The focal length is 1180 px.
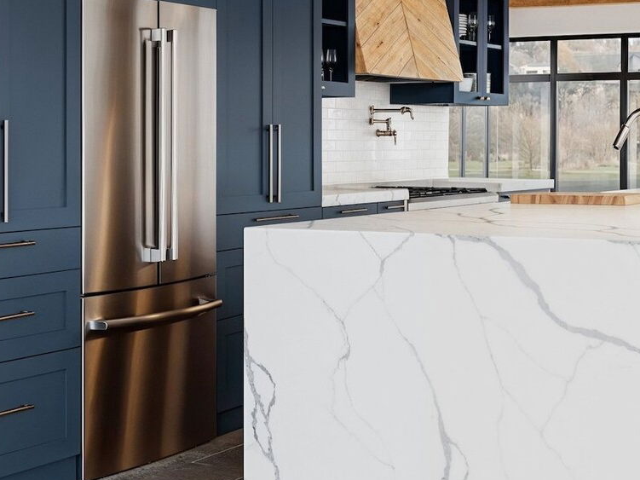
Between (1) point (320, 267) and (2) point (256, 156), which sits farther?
(2) point (256, 156)

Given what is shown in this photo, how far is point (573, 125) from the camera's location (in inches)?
517

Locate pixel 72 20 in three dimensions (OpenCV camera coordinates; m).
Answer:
(-0.85, -0.76, 4.15)

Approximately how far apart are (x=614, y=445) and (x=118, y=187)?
218 centimetres

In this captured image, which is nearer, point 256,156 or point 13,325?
point 13,325

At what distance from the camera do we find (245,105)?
196 inches

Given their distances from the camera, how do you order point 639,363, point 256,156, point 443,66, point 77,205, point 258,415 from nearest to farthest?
point 639,363, point 258,415, point 77,205, point 256,156, point 443,66

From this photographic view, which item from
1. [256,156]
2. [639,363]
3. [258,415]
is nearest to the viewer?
[639,363]

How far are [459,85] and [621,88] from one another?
6222 mm

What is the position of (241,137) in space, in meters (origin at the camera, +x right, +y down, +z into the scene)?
(-0.33, -0.43, 4.98)

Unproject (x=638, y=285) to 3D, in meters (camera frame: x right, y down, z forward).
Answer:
(0.77, 0.11, 2.78)

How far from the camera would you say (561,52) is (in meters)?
13.1

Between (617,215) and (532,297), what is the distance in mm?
992

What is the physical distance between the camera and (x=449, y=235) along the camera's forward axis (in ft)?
10.0

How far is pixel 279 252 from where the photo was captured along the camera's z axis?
3342 mm

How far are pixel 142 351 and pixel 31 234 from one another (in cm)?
70

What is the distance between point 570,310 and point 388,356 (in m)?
0.54

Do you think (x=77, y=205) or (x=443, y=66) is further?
(x=443, y=66)

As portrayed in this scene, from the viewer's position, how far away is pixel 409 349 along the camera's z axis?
3.14m

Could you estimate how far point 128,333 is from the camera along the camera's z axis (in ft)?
14.5

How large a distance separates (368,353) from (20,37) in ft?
5.46

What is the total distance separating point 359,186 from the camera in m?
6.74

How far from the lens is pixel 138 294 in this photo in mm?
4449
